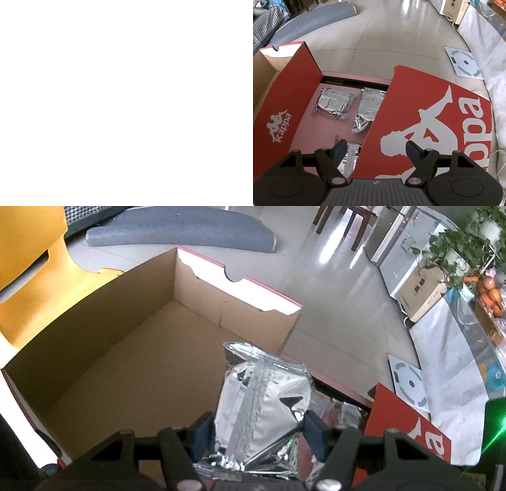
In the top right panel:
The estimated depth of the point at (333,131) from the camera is 24.6cm.
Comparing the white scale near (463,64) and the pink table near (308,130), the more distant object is the white scale.
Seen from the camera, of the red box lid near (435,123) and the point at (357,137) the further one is the point at (357,137).
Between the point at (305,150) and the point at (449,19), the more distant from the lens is the point at (449,19).
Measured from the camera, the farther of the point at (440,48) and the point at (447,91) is the point at (440,48).
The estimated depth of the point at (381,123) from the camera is 20.8cm.
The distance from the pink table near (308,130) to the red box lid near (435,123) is 25.4cm.
